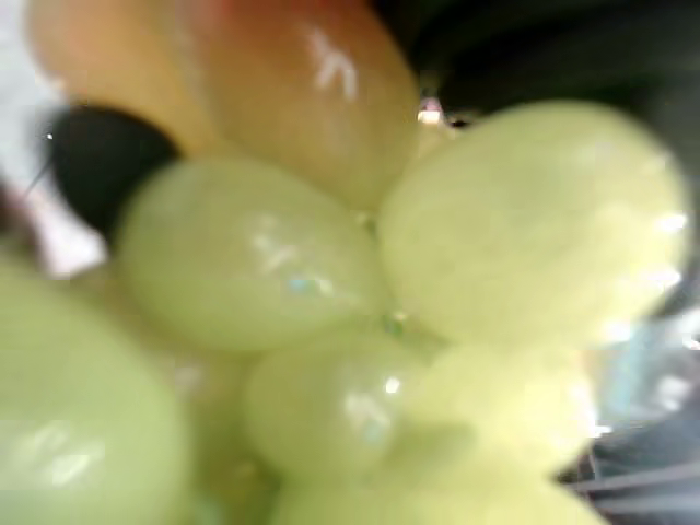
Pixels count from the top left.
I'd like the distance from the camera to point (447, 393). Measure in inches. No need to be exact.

3 in

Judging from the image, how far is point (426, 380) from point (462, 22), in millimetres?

75 mm

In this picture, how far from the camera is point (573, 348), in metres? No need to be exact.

0.08 m

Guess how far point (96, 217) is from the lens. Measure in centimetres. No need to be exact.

7 cm

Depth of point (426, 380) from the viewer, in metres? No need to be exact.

0.09 m

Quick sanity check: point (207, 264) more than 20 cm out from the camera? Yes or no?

no

